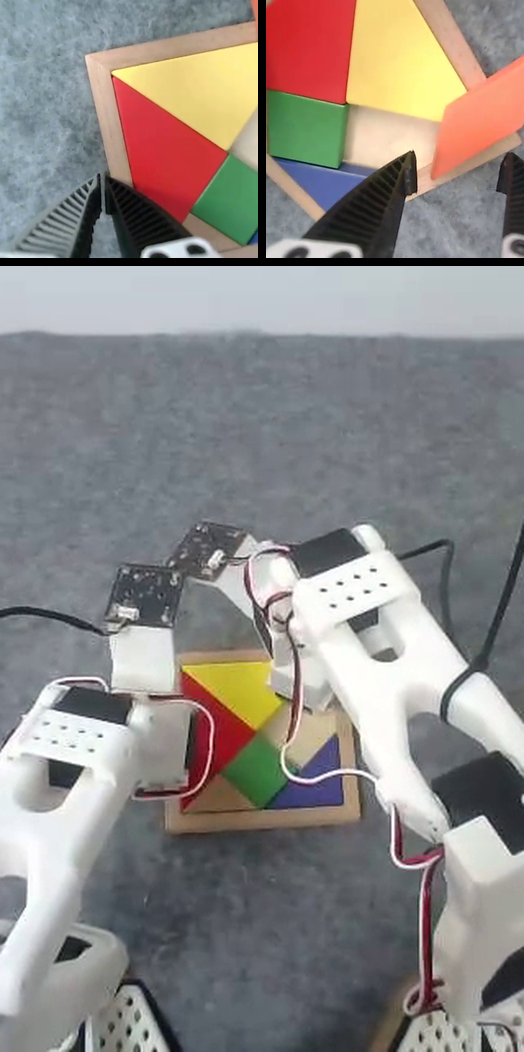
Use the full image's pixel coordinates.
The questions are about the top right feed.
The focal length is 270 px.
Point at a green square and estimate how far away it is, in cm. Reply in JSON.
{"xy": [303, 126], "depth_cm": 14.8}
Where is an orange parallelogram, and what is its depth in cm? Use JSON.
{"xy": [485, 110], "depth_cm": 13.9}
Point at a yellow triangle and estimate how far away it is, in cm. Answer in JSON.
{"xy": [397, 48], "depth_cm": 13.1}
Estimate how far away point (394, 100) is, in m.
0.141
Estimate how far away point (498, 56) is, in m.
0.134
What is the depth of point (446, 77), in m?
0.136
